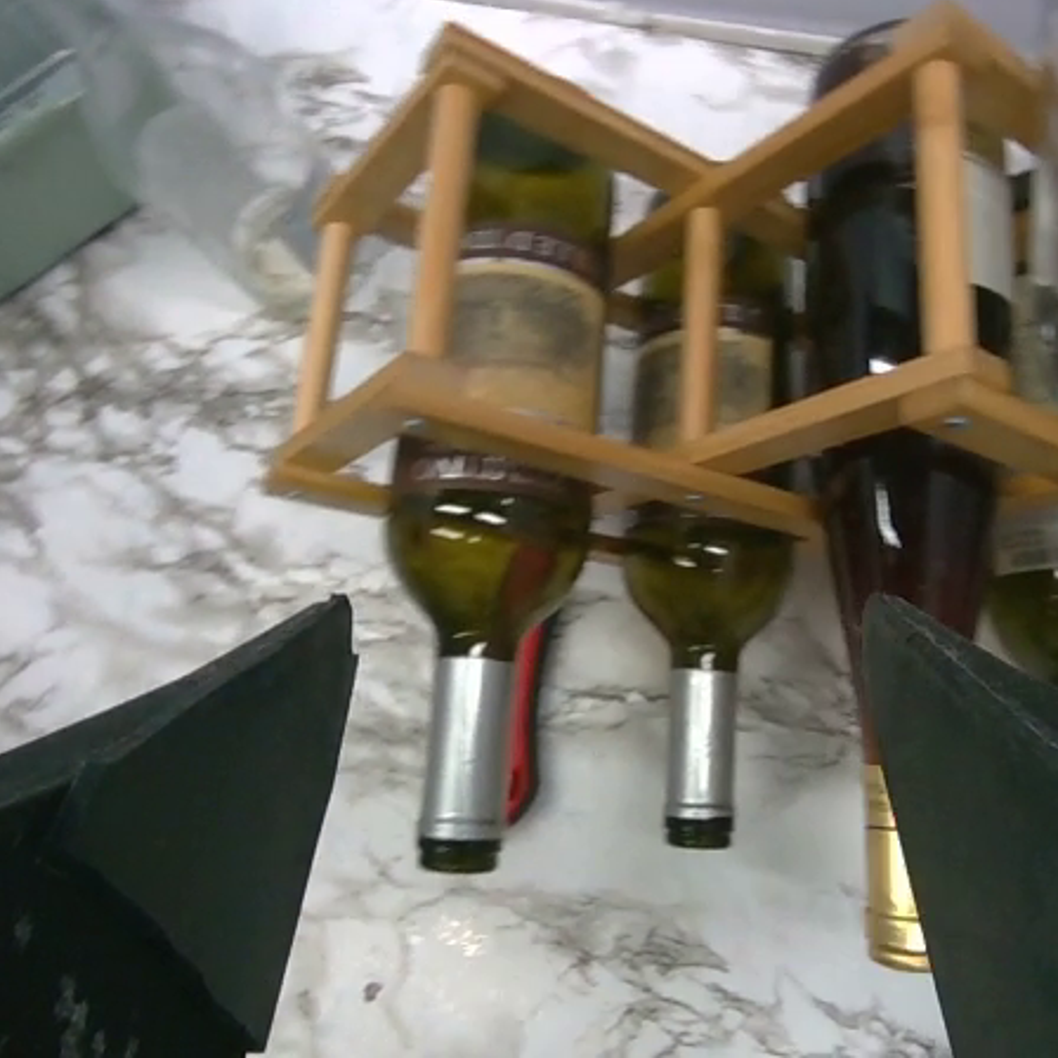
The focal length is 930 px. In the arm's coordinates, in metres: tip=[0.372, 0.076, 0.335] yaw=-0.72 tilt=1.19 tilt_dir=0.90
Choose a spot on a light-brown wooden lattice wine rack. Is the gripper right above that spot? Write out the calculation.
Light-brown wooden lattice wine rack: at (950, 72)
Going straight down, the gripper lands at: (703, 730)
Offset right in the image ≈ 0.089 m
Offset up in the image ≈ 0.172 m
Image right, in the arm's axes = (cos(yaw), sin(yaw)) = (cos(-0.72), sin(-0.72)) = (0.752, -0.659)
Image up, in the arm's axes = (-sin(yaw), cos(yaw)) = (0.659, 0.752)
Move = offset right × image right + offset up × image up = 0.089 × (0.752, -0.659) + 0.172 × (0.659, 0.752) = (0.180, 0.071) m
Goal = tip + move = (0.372, 0.076) + (0.180, 0.071) = (0.552, 0.147) m
Length of the move = √(0.180² + 0.071²) = 0.193 m
Lined up (within 0.02 m)? 0.193 ≥ 0.02, so no
